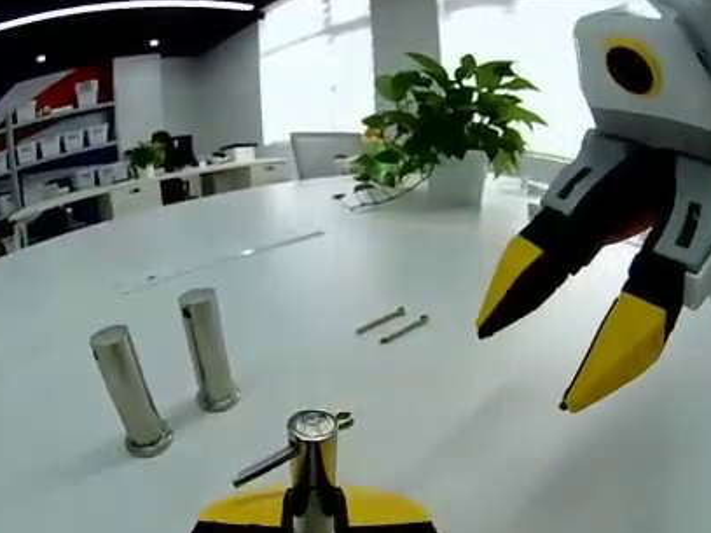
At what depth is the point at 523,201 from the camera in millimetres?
966

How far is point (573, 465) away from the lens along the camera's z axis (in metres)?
0.141

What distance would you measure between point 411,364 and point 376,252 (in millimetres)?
237

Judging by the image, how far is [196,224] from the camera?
635 mm

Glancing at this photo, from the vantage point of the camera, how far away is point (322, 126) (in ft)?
11.980

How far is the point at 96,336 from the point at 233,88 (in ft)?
17.699

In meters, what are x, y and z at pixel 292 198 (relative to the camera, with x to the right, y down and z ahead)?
(-0.145, -0.164, 0.864)

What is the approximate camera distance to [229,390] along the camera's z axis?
183 mm

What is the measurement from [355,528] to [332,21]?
4.014m

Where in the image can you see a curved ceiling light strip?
[23,21]

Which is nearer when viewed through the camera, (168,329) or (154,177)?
(168,329)

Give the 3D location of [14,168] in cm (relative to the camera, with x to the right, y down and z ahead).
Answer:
(-428.0, -153.6, 316.4)

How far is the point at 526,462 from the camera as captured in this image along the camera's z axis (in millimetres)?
147

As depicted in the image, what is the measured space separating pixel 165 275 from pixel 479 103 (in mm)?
680

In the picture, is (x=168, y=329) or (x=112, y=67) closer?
(x=168, y=329)

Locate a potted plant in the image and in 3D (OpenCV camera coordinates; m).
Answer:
[441, 109], at (0.187, -0.336, 0.724)

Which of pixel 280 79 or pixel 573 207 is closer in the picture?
pixel 573 207

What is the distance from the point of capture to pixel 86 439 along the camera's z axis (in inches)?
5.65

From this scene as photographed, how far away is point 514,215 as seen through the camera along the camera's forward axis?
73.7 centimetres
